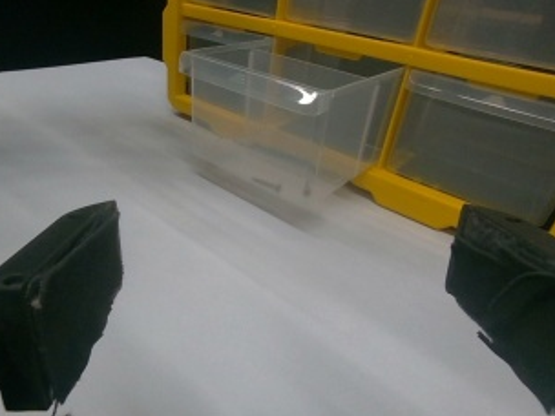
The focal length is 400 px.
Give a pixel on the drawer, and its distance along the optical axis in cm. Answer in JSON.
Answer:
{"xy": [278, 123], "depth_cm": 25.3}

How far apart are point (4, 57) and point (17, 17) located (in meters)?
0.061

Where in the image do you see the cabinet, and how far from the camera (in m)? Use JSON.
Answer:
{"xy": [404, 59], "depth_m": 0.288}

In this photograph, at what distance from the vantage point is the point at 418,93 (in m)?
0.292

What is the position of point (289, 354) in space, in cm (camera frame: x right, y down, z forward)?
(0.5, 7.1, 19.4)

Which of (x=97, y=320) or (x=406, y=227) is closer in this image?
(x=97, y=320)

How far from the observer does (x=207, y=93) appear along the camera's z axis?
0.278m

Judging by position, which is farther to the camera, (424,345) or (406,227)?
(406,227)

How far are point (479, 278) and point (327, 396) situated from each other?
11.8 cm

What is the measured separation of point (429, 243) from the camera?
29.3cm

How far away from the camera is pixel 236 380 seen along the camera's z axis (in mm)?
178

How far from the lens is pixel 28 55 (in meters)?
0.573

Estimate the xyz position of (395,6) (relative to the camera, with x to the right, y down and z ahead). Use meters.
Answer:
(0.083, -0.144, 0.288)

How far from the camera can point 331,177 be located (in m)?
0.278

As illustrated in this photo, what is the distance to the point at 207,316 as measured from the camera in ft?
0.679

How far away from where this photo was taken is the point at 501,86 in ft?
0.852

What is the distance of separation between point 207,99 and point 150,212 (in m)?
0.092

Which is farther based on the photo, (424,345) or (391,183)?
(391,183)

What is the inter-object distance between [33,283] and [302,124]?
201mm
